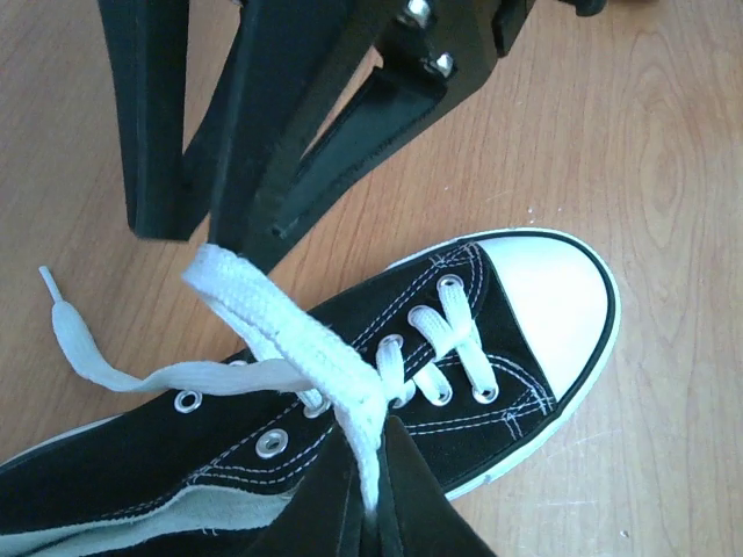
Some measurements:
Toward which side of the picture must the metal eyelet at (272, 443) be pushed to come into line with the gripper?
Right.
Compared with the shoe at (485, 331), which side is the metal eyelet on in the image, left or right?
Left.
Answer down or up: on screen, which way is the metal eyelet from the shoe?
Down.
